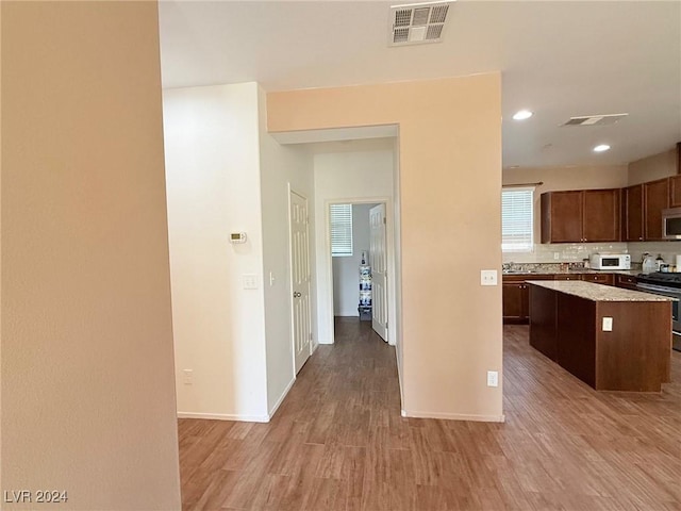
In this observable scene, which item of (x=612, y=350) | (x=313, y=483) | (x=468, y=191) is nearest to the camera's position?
(x=313, y=483)

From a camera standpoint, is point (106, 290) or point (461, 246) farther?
point (461, 246)

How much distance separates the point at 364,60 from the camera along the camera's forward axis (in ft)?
7.81

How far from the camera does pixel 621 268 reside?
18.7ft

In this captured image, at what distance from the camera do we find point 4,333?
724 millimetres

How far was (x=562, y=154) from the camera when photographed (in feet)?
17.0

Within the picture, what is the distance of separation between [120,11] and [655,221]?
667 cm

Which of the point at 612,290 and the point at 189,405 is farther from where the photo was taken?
the point at 612,290

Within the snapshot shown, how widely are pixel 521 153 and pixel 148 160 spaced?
208 inches

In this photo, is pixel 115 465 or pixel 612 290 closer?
pixel 115 465

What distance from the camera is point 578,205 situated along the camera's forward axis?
5.73 m

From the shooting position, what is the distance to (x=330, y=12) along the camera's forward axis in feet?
6.15

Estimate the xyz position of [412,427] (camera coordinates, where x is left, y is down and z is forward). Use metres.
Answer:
(-0.57, 1.36, 2.65)

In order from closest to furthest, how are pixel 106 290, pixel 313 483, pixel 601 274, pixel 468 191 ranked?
pixel 106 290, pixel 313 483, pixel 468 191, pixel 601 274

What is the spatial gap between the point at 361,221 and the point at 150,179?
5678 millimetres

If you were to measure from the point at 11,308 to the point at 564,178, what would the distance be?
7218mm

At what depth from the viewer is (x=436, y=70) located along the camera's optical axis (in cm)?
254

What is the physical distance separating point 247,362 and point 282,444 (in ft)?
2.27

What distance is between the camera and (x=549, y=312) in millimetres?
4039

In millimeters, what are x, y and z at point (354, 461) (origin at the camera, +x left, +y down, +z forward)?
(-96, 1379, 2244)

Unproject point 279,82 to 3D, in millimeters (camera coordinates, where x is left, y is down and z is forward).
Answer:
(495, -1398, 2709)

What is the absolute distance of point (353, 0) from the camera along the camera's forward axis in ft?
5.86

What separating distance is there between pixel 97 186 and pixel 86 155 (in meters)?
0.09
